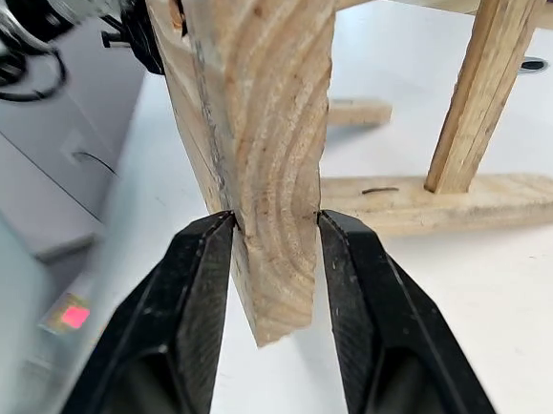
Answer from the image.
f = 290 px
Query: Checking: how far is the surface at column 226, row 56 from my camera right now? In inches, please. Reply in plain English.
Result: The surface at column 226, row 56 appears at a camera distance of 2.8 inches.
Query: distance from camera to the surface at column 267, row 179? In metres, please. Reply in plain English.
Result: The distance between the lens and the surface at column 267, row 179 is 0.091 metres.
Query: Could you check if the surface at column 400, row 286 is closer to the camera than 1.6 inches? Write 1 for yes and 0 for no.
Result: 0
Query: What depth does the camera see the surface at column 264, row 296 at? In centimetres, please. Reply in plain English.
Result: In this image, the depth of the surface at column 264, row 296 is roughly 11.5 centimetres.
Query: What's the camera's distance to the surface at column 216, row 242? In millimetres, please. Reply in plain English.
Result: Looking through the camera, the surface at column 216, row 242 is about 78 millimetres away.
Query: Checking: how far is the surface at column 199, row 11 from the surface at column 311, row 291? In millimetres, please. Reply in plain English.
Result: The surface at column 311, row 291 lies at a distance from the surface at column 199, row 11 of about 109 millimetres.
